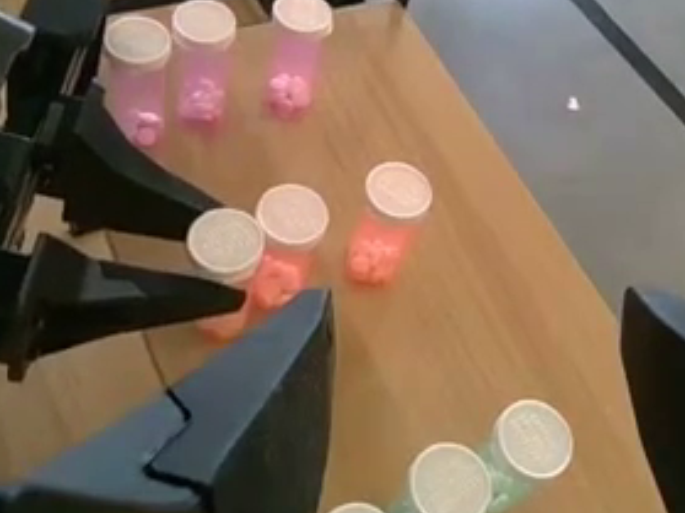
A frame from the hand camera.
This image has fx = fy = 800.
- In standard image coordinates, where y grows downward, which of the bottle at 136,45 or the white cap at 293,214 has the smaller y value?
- the bottle
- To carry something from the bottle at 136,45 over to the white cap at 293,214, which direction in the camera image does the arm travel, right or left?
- right
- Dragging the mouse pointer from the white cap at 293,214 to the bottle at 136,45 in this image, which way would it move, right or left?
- left
